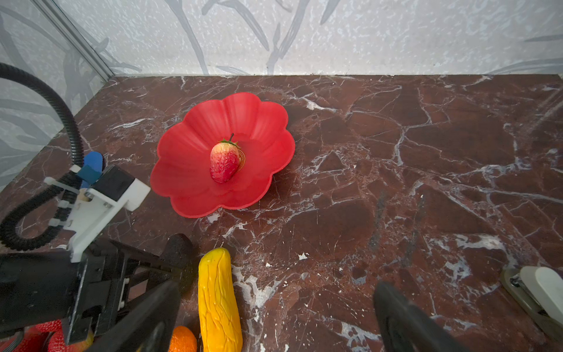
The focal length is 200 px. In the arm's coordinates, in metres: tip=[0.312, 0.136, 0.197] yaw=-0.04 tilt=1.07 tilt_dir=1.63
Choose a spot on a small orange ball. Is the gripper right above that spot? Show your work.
Small orange ball: at (184, 341)
Spot straight below the gripper: (299, 308)
Gap right in the image ~ -0.129 m
Gap up in the image ~ -0.029 m
Image right, in the arm's axes = (cos(yaw), sin(yaw)) = (cos(-0.04), sin(-0.04)) = (0.999, -0.040)
Image up, in the arm's axes = (-sin(yaw), cos(yaw)) = (0.040, 0.999)
Move = gap right * image right + gap up * image up = -0.129 * (0.999, -0.040) + (-0.029) * (0.040, 0.999) = (-0.130, -0.024) m
Goal = tip + move = (0.312, 0.136) + (-0.130, -0.024) = (0.182, 0.112) m
Length of the move = sqrt((-0.130)**2 + (-0.024)**2) = 0.132 m
Lined up (within 0.02 m)? 0.132 >= 0.02, so no
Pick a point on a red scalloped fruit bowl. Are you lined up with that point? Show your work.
Red scalloped fruit bowl: at (245, 116)
Spot straight below the gripper: (299, 308)
Gap right in the image ~ -0.084 m
Gap up in the image ~ 0.316 m
Image right, in the arm's axes = (cos(yaw), sin(yaw)) = (cos(-0.04), sin(-0.04)) = (0.999, -0.040)
Image up, in the arm's axes = (-sin(yaw), cos(yaw)) = (0.040, 0.999)
Move = gap right * image right + gap up * image up = -0.084 * (0.999, -0.040) + 0.316 * (0.040, 0.999) = (-0.071, 0.319) m
Goal = tip + move = (0.312, 0.136) + (-0.071, 0.319) = (0.241, 0.455) m
Length of the move = sqrt((-0.071)**2 + 0.319**2) = 0.327 m
Lined up (within 0.02 m)? 0.327 >= 0.02, so no
